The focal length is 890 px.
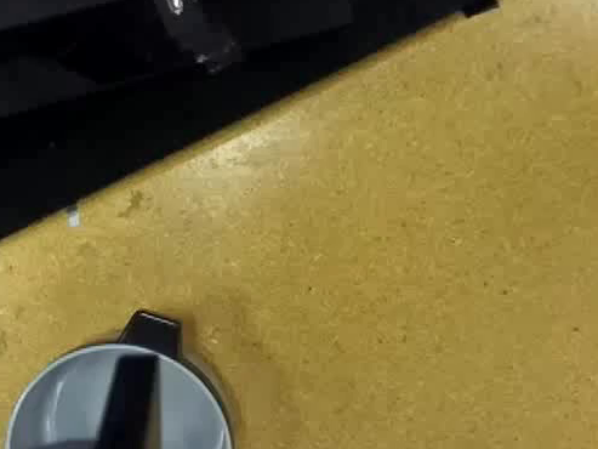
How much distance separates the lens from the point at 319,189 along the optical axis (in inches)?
21.07

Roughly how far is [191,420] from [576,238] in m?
0.256

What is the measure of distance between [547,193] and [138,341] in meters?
0.256

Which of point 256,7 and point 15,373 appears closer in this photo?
point 15,373

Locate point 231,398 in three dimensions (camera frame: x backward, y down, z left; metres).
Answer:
(-0.544, 0.108, 0.042)

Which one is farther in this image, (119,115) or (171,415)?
(119,115)

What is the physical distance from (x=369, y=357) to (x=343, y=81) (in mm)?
166

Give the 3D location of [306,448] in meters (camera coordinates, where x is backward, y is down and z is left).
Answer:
(-0.547, 0.139, -0.004)

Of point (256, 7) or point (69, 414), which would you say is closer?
point (69, 414)

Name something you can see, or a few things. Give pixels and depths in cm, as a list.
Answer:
- pot [200,427]: 52.6 cm

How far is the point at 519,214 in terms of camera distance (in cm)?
54.0

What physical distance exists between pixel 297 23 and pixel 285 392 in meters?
0.757

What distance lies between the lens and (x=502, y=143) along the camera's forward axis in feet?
1.763

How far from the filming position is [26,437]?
0.519 meters

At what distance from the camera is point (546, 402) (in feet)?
1.801

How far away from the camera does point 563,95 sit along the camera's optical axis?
53.6 cm

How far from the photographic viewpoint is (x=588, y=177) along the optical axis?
0.540 m

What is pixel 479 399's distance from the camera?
548mm
